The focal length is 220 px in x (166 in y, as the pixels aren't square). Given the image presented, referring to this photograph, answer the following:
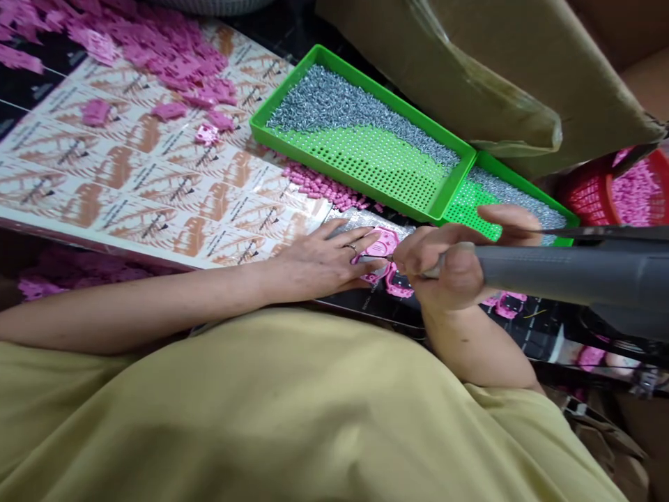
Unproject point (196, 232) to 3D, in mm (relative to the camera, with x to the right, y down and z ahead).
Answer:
(-139, -24, 230)

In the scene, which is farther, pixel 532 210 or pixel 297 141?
pixel 532 210

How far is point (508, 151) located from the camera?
26.7 centimetres

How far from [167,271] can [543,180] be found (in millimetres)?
598

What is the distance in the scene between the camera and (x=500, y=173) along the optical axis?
1.031 ft

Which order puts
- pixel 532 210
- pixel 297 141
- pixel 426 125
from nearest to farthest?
pixel 297 141, pixel 426 125, pixel 532 210

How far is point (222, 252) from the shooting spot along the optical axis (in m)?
0.24

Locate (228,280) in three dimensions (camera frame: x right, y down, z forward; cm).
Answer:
(-9.0, 3.3, 19.4)

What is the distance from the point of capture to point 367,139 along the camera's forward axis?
0.891ft

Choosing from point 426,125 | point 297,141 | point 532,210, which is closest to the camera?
point 297,141

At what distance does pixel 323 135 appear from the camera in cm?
25.5

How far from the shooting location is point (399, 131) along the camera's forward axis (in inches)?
10.98

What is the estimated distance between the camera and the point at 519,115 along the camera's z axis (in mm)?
241

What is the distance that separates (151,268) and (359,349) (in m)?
0.22

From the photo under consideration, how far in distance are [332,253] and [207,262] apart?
12.8 centimetres

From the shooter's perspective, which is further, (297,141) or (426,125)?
(426,125)

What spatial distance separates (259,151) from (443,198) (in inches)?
9.62

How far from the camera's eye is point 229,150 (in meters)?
0.24

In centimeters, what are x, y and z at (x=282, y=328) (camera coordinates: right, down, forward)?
(-4.6, 9.1, 19.8)

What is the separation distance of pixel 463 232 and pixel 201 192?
245 millimetres

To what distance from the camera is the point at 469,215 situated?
31.5cm

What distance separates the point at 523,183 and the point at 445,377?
35.7cm
